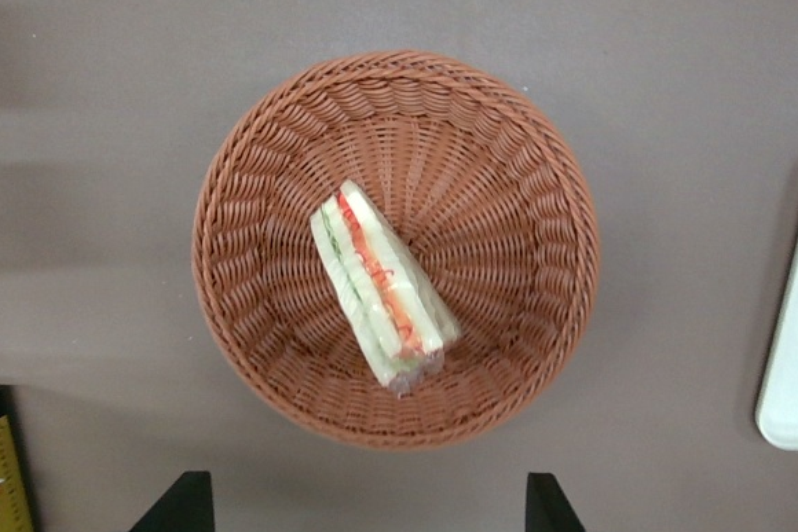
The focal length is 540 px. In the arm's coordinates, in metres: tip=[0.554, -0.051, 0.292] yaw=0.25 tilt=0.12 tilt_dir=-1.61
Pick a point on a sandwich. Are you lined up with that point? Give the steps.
Sandwich: pixel (383, 286)
Going straight down, the gripper lands at: (401, 315)
Offset right in the image ~ -0.013 m
Offset up in the image ~ 0.015 m
Image right, in the arm's axes = (cos(yaw), sin(yaw)) = (cos(0.25), sin(0.25)) = (0.969, 0.247)
Image up, in the arm's axes = (-sin(yaw), cos(yaw)) = (-0.247, 0.969)
Move = offset right * image right + offset up * image up = -0.013 * (0.969, 0.247) + 0.015 * (-0.247, 0.969) = (-0.016, 0.011) m
Goal = tip + move = (0.554, -0.051) + (-0.016, 0.011) = (0.538, -0.040) m
Length of the move = sqrt((-0.016)**2 + 0.011**2) = 0.019 m
Lined up (within 0.02 m)? 0.019 < 0.02, so yes
